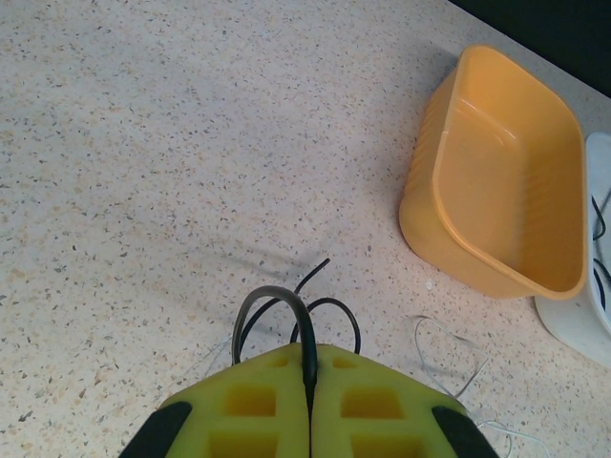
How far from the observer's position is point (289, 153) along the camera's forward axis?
31.5cm

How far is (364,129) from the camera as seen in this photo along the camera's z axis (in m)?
0.36

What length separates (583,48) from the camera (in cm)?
54.1

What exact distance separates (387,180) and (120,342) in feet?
0.82

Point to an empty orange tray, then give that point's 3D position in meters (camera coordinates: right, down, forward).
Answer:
(496, 181), at (0.209, -0.051, 0.403)

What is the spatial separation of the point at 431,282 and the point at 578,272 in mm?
118

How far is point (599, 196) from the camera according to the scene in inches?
18.17

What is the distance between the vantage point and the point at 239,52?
13.10 inches

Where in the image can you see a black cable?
(275, 294)

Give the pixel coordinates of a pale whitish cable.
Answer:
(417, 342)

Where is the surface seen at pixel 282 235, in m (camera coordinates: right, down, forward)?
(-0.018, 0.005, 0.285)

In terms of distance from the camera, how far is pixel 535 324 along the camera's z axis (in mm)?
354

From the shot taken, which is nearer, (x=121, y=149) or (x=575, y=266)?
(x=121, y=149)

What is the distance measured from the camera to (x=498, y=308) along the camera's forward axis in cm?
34.3

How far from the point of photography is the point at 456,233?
0.27 metres

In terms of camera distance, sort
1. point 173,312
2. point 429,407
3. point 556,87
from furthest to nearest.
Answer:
point 556,87 > point 173,312 > point 429,407

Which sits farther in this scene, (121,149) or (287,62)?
(287,62)

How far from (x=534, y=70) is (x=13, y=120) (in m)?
0.62

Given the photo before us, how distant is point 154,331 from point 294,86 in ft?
0.79

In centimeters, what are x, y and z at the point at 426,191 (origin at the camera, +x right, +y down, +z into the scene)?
(9.2, -2.8, 28.3)
